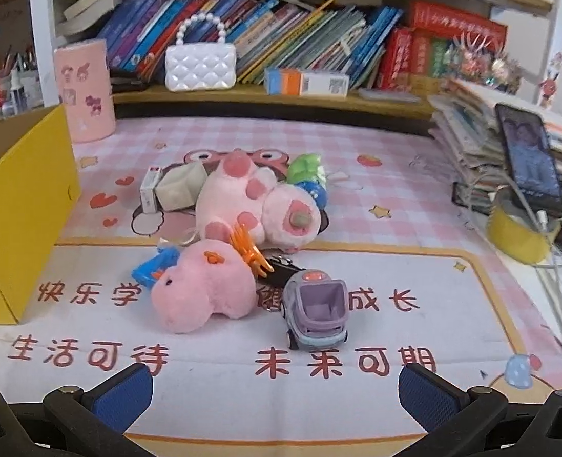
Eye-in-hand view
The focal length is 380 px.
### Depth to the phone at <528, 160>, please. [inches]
about 15 inches

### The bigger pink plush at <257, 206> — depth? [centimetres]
about 31 centimetres

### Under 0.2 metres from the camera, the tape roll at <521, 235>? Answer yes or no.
no

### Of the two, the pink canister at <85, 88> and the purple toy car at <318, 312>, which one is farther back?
the pink canister

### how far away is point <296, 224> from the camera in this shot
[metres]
about 0.32 metres

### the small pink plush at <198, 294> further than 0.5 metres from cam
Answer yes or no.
no

